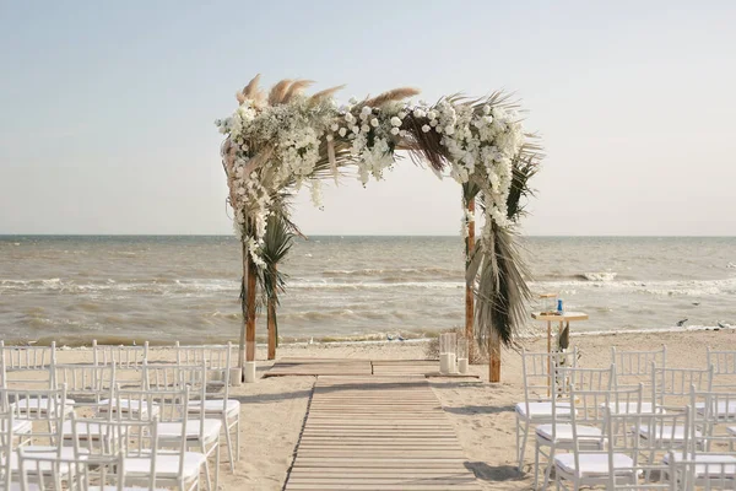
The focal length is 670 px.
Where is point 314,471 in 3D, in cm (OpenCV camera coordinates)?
(-37, 157, 467)

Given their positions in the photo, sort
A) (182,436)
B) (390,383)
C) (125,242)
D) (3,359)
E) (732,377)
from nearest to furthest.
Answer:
1. (182,436)
2. (3,359)
3. (390,383)
4. (732,377)
5. (125,242)

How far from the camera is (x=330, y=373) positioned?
8320mm

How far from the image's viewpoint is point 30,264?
34844 mm

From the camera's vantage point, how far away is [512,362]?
10.5 m

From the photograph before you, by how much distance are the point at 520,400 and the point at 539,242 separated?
70.4 metres

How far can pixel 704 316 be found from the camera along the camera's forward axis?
61.8 feet

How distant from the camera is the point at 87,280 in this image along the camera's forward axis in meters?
28.0

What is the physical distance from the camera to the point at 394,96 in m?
7.73

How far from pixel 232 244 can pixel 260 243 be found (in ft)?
178

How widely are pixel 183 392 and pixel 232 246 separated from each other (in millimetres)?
56152

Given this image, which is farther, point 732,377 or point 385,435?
point 732,377

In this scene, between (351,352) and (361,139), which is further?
(351,352)

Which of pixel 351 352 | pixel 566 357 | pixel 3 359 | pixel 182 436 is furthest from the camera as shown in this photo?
pixel 351 352

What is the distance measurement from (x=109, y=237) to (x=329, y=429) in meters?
78.9

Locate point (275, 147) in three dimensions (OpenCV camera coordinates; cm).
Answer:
(-109, -115, 795)

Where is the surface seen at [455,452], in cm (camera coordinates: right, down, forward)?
(68, 159, 520)

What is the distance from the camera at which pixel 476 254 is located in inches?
316

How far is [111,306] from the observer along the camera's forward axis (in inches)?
784

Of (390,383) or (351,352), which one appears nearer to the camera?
(390,383)

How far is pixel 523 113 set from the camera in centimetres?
770

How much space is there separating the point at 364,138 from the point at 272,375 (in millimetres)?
3179

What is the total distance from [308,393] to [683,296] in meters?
20.8
